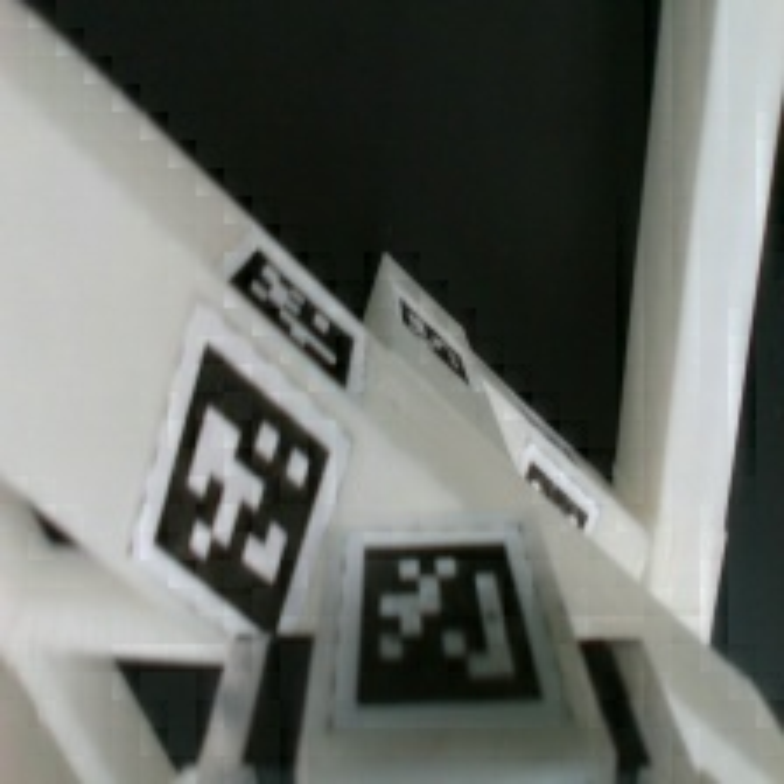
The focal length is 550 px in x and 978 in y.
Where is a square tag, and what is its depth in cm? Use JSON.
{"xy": [243, 484], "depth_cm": 8.2}
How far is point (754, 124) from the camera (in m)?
0.14
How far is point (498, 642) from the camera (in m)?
0.06
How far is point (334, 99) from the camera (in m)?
0.17
